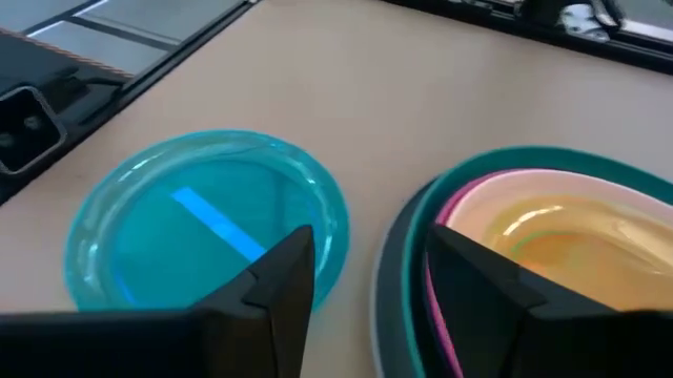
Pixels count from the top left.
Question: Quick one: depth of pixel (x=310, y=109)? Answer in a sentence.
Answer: Along the camera's viewing axis, pixel (x=310, y=109) is 0.302m out.

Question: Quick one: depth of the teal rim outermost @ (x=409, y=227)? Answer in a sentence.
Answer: Along the camera's viewing axis, the teal rim outermost @ (x=409, y=227) is 0.186m out.

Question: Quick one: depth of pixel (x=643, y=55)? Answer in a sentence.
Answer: Along the camera's viewing axis, pixel (x=643, y=55) is 0.439m out.

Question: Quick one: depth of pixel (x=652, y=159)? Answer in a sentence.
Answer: Along the camera's viewing axis, pixel (x=652, y=159) is 0.316m out.

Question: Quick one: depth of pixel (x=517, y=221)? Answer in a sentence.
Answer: Along the camera's viewing axis, pixel (x=517, y=221) is 0.198m out.

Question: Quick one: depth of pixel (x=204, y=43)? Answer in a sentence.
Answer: Along the camera's viewing axis, pixel (x=204, y=43) is 0.353m out.

